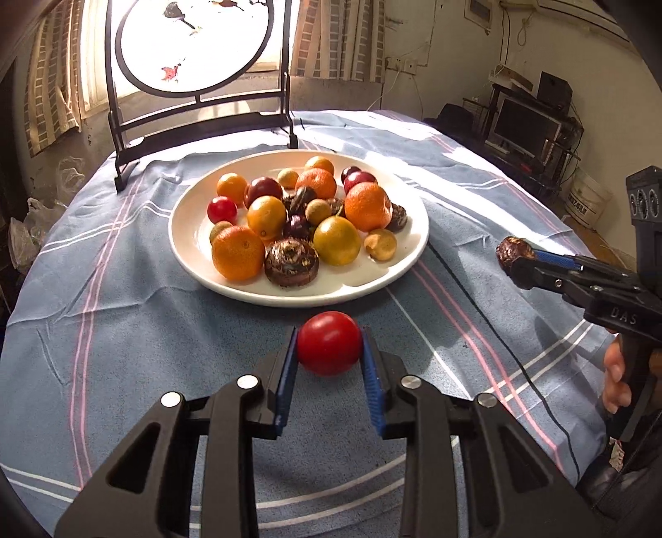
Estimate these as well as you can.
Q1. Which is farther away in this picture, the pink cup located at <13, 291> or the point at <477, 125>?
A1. can't see any pink cup

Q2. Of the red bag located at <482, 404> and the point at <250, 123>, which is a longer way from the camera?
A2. not in frame

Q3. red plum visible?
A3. yes

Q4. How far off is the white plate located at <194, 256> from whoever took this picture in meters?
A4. 0.193 metres

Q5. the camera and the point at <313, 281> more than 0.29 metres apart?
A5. no

